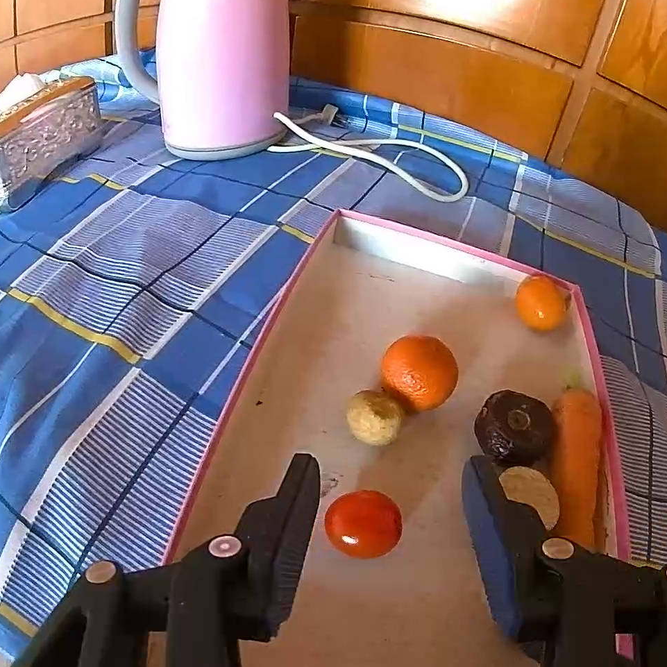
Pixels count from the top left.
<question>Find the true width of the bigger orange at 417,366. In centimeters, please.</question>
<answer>3.9</answer>
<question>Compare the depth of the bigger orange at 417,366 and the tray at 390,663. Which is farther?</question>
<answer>bigger orange</answer>
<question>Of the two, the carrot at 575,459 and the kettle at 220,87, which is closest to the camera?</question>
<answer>carrot</answer>
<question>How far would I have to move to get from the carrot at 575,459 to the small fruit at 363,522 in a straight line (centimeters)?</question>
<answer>11.2</answer>
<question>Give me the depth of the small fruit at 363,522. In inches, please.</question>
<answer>6.2</answer>
